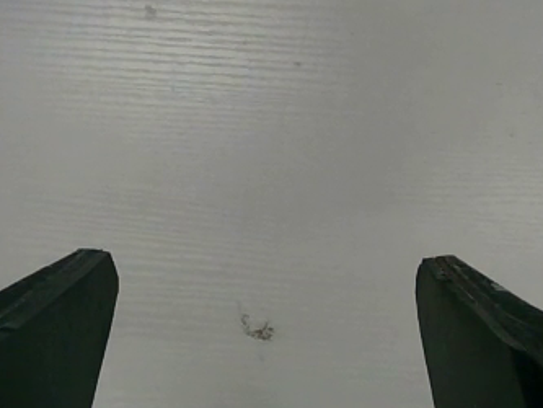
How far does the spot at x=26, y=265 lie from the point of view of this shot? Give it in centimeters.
29.1 centimeters
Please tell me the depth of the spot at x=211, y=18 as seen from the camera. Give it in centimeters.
30.0 centimeters
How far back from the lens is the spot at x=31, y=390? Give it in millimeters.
100 millimeters
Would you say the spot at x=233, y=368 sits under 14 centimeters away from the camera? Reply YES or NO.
NO
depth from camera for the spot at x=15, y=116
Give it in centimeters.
29.3 centimeters
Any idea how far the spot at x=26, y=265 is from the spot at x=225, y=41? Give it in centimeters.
13.8 centimeters
